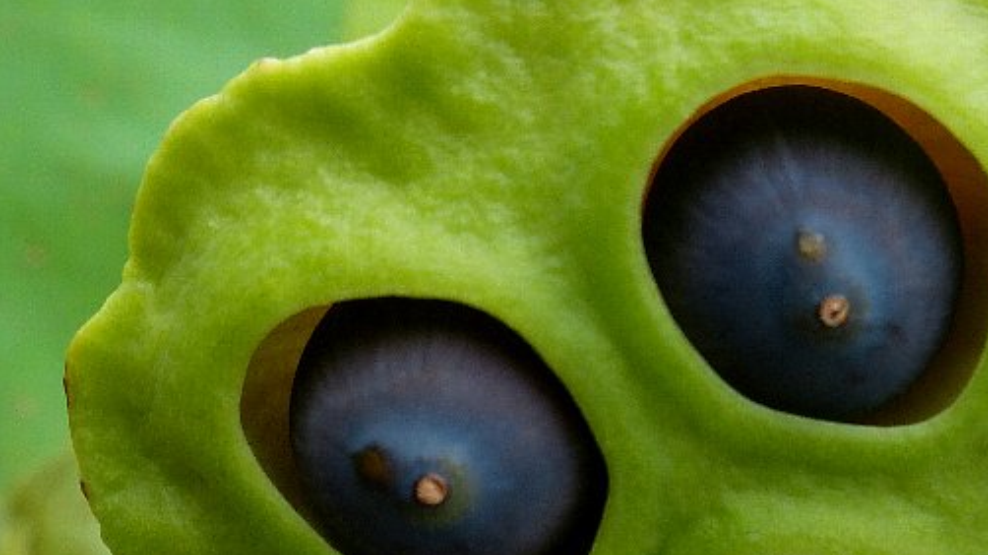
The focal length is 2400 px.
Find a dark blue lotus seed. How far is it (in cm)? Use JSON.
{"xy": [805, 250], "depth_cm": 9.7}
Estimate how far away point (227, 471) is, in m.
0.10
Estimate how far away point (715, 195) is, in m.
0.10
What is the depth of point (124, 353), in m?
0.10
